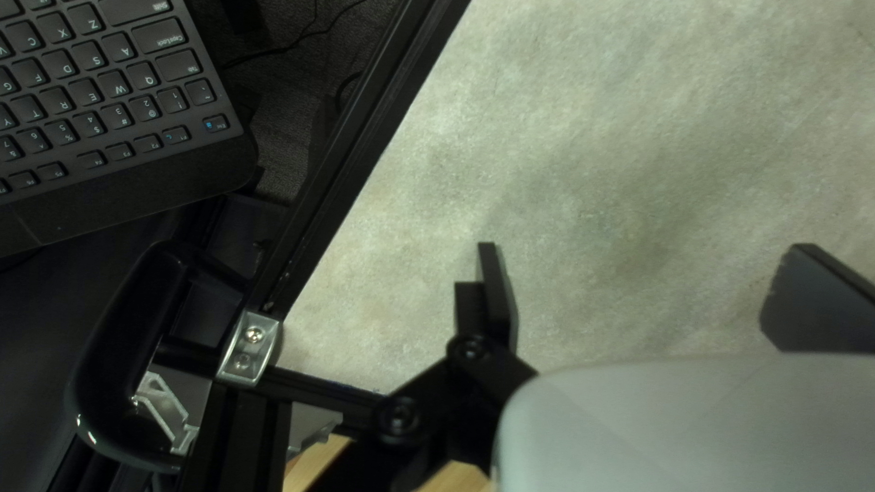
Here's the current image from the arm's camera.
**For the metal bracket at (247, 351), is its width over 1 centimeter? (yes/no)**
Yes

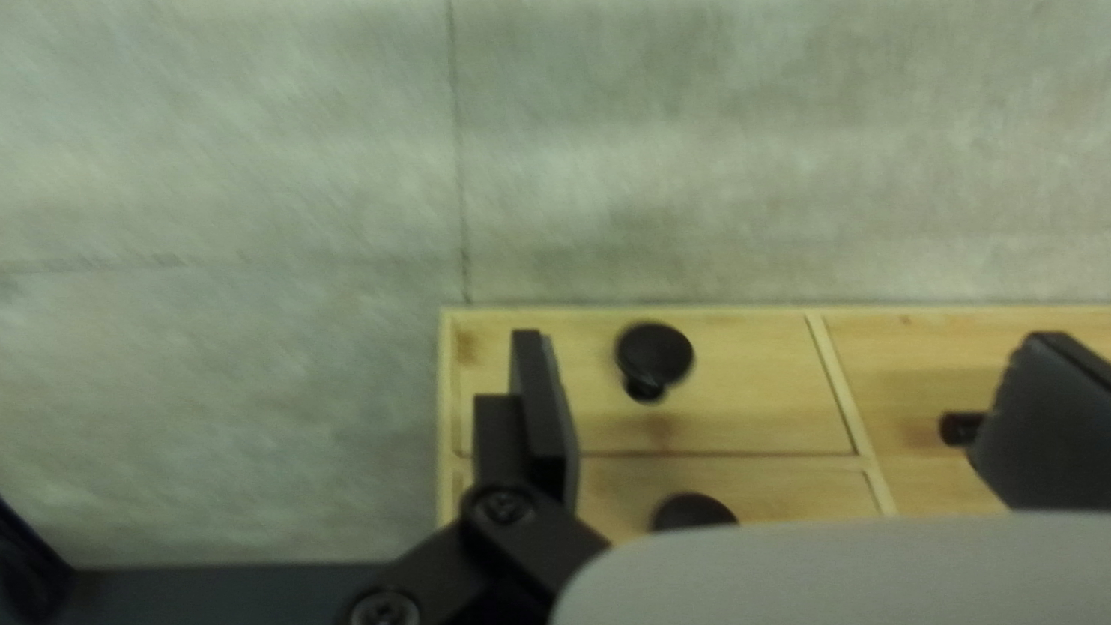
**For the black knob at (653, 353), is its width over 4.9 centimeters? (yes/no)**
No

